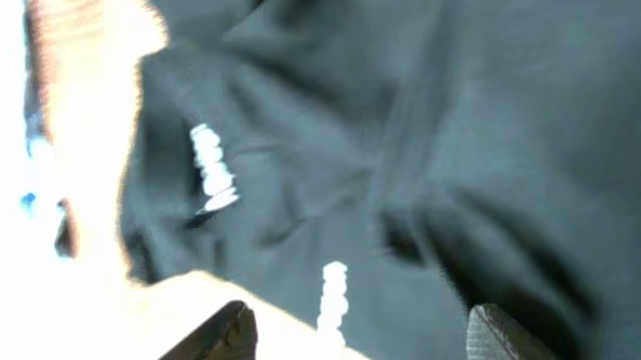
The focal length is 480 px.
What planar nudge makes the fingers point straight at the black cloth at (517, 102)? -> right: 1.8 inches; up: 1.0 inches
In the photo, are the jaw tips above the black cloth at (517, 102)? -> no
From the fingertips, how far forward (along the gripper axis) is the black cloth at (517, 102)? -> 2.5 inches
